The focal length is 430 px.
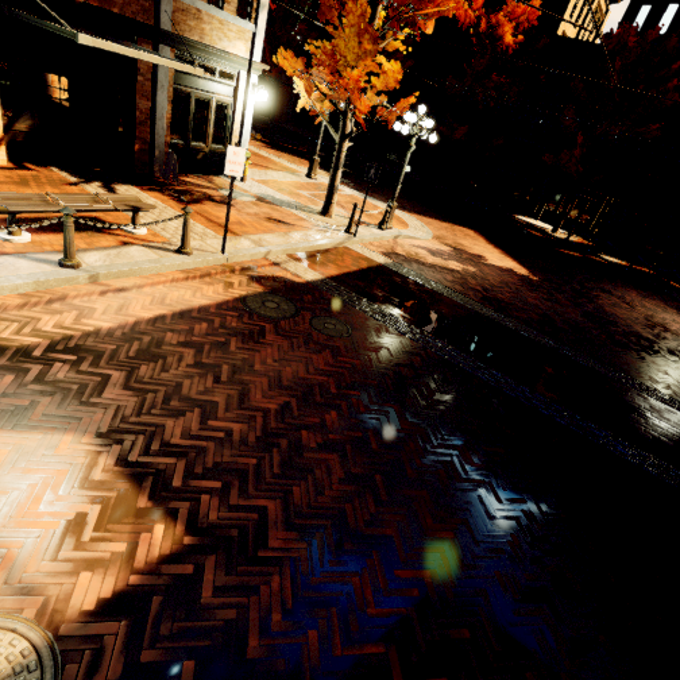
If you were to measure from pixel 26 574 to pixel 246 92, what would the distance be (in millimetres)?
13975

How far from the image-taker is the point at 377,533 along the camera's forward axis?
4.08 m

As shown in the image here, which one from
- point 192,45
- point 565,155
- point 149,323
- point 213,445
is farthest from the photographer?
point 565,155

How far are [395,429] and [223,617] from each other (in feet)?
9.96

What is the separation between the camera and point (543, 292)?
13.7 meters

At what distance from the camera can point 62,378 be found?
15.9 ft

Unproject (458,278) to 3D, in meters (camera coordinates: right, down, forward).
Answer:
(3.40, -1.74, 12.28)

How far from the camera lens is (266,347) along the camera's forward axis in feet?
21.3

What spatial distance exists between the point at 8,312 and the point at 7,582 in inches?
149

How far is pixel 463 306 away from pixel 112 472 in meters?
8.39

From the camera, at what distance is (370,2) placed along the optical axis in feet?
36.6

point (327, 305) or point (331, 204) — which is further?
point (331, 204)

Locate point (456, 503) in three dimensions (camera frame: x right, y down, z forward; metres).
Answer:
(1.31, 1.83, 4.68)

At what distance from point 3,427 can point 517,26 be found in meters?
28.8

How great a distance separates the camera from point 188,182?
42.0 feet

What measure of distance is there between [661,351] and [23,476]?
46.2 ft

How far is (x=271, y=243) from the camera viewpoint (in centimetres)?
1014

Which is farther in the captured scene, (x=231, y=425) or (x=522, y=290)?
(x=522, y=290)

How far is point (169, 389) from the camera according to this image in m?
5.13

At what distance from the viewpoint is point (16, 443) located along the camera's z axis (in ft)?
13.1

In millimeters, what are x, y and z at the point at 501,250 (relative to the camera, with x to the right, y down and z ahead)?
(6695, -3686, 17722)

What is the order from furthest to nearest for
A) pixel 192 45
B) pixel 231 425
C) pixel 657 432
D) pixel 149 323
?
pixel 192 45 → pixel 657 432 → pixel 149 323 → pixel 231 425
